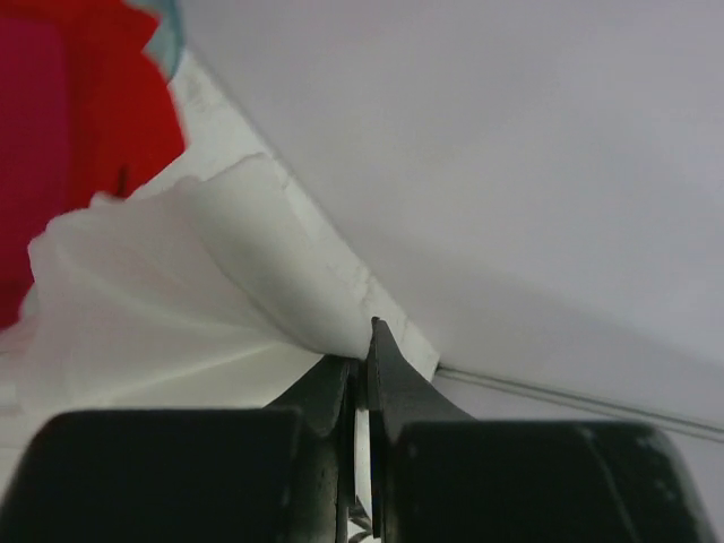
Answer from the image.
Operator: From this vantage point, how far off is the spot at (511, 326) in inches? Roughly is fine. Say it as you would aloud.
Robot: thirty inches
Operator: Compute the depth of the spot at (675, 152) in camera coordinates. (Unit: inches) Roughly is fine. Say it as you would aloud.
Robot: fourteen inches
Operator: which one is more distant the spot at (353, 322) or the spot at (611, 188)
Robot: the spot at (611, 188)
